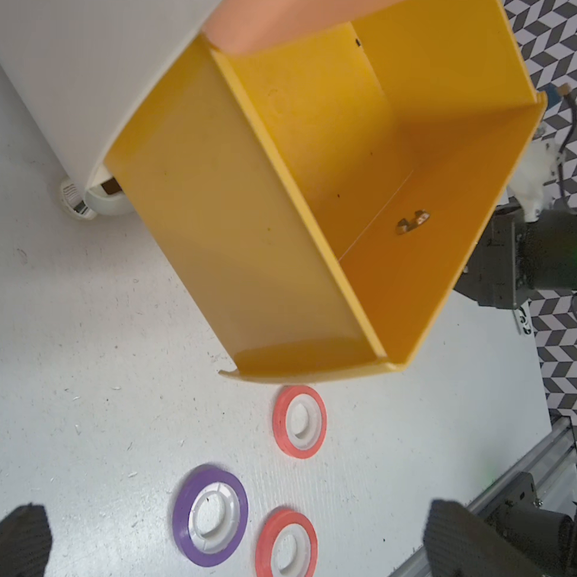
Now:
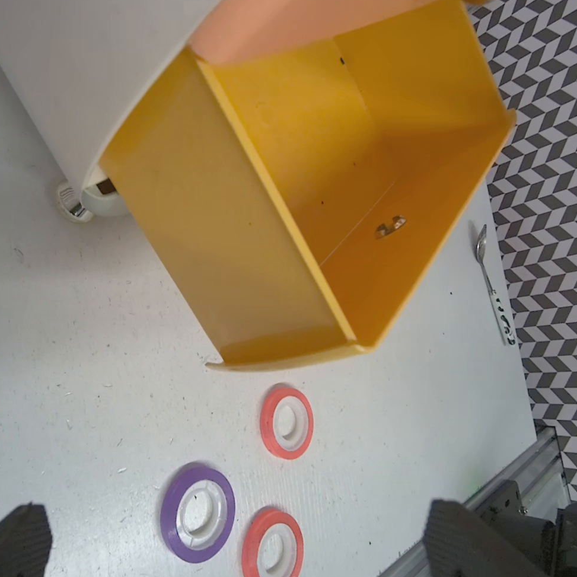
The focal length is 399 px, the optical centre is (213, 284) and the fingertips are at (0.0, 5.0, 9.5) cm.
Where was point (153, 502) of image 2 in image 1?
[165, 506]
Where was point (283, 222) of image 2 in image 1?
[304, 224]
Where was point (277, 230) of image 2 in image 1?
[299, 234]
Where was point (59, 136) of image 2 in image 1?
[60, 131]
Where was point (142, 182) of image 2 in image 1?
[149, 181]
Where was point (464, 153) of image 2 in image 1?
[486, 138]
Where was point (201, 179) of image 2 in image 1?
[215, 181]
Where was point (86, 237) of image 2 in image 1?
[91, 236]
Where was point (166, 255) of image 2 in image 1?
[175, 257]
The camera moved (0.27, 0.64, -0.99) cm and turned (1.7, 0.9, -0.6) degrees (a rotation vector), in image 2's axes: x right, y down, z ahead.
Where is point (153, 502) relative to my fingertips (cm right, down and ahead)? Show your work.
In image 1: (165, 506)
Lens distortion: small
Corrected for the turn = (165, 506) rotated by (-1.7, -0.9, 0.6) degrees = (155, 522)
Shift in y = 522 - 502 = 20 px
Pixels from centre = 522 - 284 = 238 px
Depth = (focal length * move down - pixels from centre * move ahead) / shift = (399 * 0.64 - 238 * (-0.99)) / 20 = (255.36 - (-235.62)) / 20 = 490.98 / 20 = 24.5 cm
Right of the camera: about -3.8 cm
Down from the camera: about 12.5 cm
From the fingertips = (right, down, depth) - fingertips = (-3.8, 12.5, 24.5) - (0.0, 5.0, 9.5) = (-3.8, 7.5, 15.0) cm
Would closing now pinch that exact spot? no
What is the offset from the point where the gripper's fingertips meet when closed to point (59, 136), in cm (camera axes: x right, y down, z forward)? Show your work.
In image 1: (60, 131)
Lens distortion: small
Corrected for the turn = (60, 131) rotated by (-1.7, -0.9, 0.6) degrees = (56, 142)
Shift in y = 142 - 136 = 6 px, too small to triangulate
Depth: about 14.4 cm
Right of the camera: about -5.6 cm
Down from the camera: about -5.0 cm
From the fingertips = (right, down, depth) - fingertips = (-5.6, -5.0, 14.4) - (0.0, 5.0, 9.5) = (-5.6, -10.0, 4.9) cm
Would closing now pinch that exact spot? no
